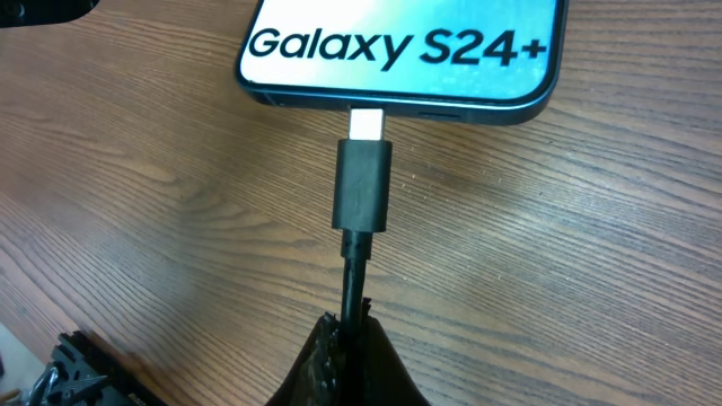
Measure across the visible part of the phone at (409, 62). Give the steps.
True size ≈ 8.1 cm
Opposite edges: (237, 62), (560, 62)
Size in the image = 560 − 237 = 323 px
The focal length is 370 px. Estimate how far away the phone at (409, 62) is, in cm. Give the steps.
Distance from the camera = focal length × true size / size in the image = 370 × 8.1 / 323 = 9.3 cm
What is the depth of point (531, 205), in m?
0.259
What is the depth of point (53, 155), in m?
0.485
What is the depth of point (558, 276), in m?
0.246
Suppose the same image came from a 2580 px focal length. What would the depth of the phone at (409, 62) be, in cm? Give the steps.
Distance from the camera = focal length × true size / size in the image = 2580 × 8.1 / 323 = 64.7 cm
